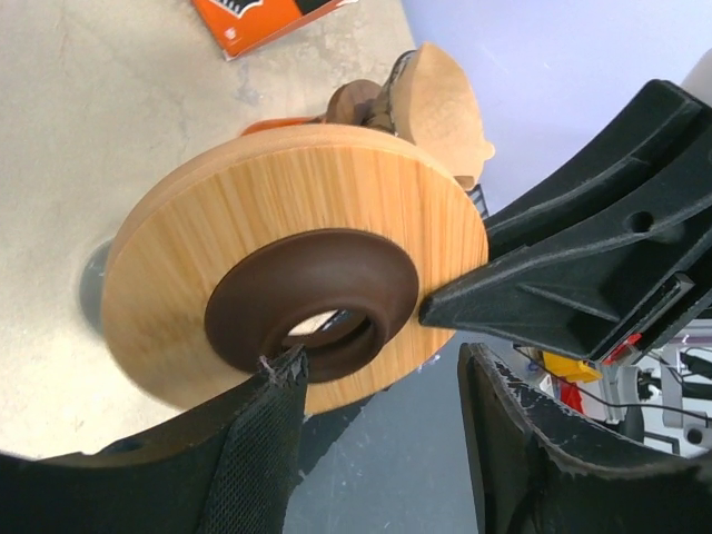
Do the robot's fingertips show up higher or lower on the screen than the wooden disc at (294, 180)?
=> Lower.
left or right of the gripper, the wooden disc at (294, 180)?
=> Left.
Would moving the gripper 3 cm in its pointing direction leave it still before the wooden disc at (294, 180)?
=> Nope.
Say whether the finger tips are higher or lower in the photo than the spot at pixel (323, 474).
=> Higher.
